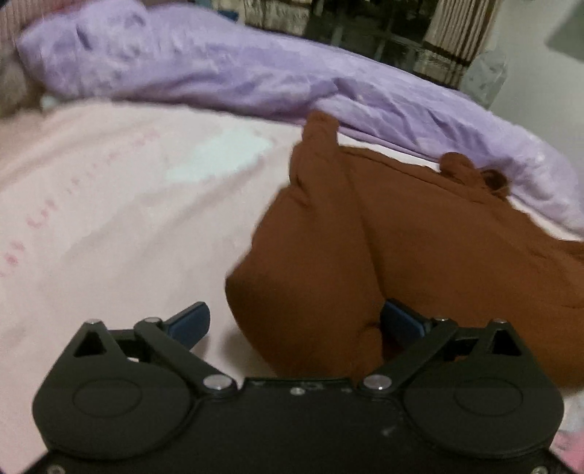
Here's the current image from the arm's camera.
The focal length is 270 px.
What is the distance between the camera and point (150, 214)?
(a) 12.0 centimeters
(b) 35.5 centimeters
(c) 7.0 centimeters
(d) 20.6 centimeters
Answer:
d
At what distance from the camera does the pink bed sheet at (120, 226) appear?
(a) 18.9 centimeters
(b) 4.2 centimeters
(c) 8.9 centimeters
(d) 2.0 centimeters
Answer:
a
Give me the range from the camera to the purple quilt at (234, 73).
(a) 70.7 centimeters
(b) 38.2 centimeters
(c) 20.7 centimeters
Answer:
b
I want to know how far point (116, 73) is from the camera.
(a) 51.2 centimeters
(b) 36.1 centimeters
Answer:
b
Which has the larger depth value, point (284, 120) or point (266, 29)?
(a) point (284, 120)
(b) point (266, 29)
Answer:
b
Given point (482, 136) and point (451, 72), return the one closer to the camera.
(a) point (451, 72)
(b) point (482, 136)
Answer:
b
What distance is point (332, 13) from the camera at?
(a) 1009.5 centimeters
(b) 237.7 centimeters
(c) 2080.4 centimeters
(d) 489.8 centimeters
Answer:
b
